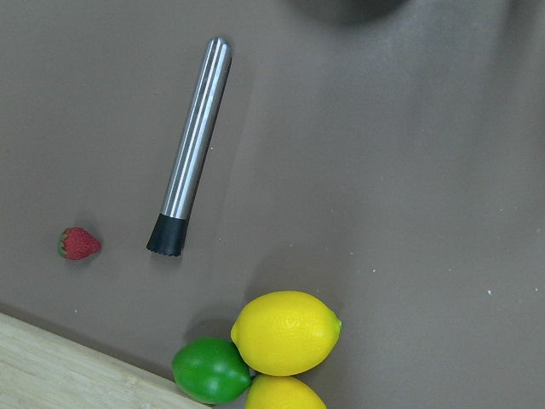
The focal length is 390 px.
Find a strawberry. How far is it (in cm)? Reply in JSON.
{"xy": [77, 243], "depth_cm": 37.6}
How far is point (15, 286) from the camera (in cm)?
41.6
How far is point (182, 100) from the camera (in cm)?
38.6
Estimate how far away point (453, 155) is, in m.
0.343
